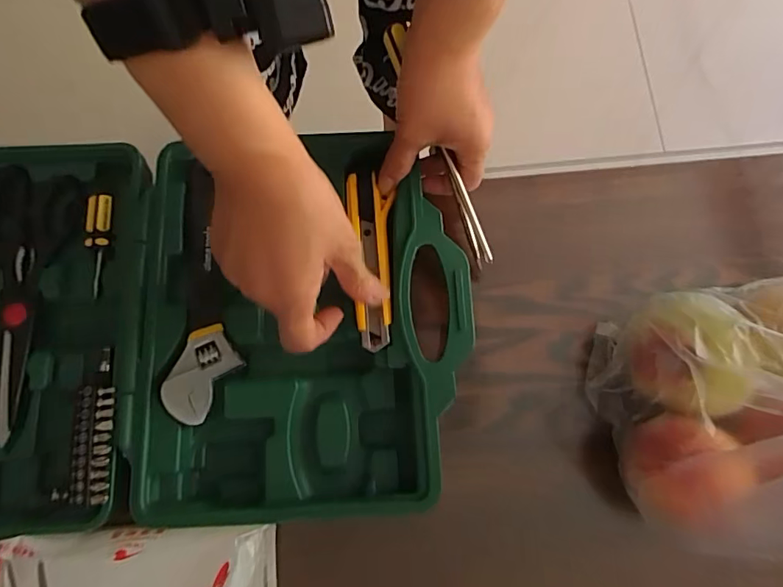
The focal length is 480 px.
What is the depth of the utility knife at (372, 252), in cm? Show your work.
Edges: (370, 173), (369, 352)
Actual span across the view ~ 13.3 cm
Span in the image = sqrt((370 - 369)**2 + (352 - 173)**2) = 179 px
Depth = focal length * actual span / span in the image = 480 * 13.3 / 179 = 35.7 cm
